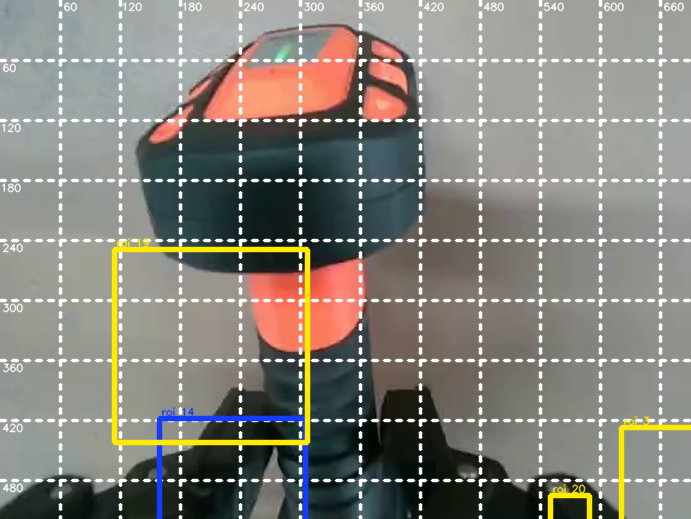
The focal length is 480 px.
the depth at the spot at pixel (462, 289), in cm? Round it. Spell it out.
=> Nineteen centimetres
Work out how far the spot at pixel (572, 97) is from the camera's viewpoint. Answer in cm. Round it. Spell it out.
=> Eighteen centimetres
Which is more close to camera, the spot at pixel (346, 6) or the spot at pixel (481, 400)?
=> The spot at pixel (346, 6)
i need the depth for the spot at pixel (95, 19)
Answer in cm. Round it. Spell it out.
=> Eighteen centimetres
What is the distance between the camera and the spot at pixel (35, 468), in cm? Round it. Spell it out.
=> Twenty-three centimetres
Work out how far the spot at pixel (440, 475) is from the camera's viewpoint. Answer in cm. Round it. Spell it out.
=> Ten centimetres
